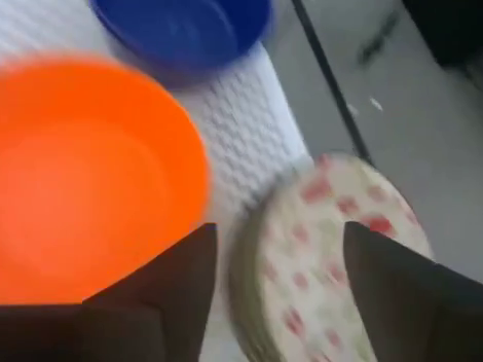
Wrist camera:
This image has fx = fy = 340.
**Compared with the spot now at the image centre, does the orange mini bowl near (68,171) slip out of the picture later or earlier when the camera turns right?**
earlier

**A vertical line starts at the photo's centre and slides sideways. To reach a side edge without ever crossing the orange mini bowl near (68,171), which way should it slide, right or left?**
right

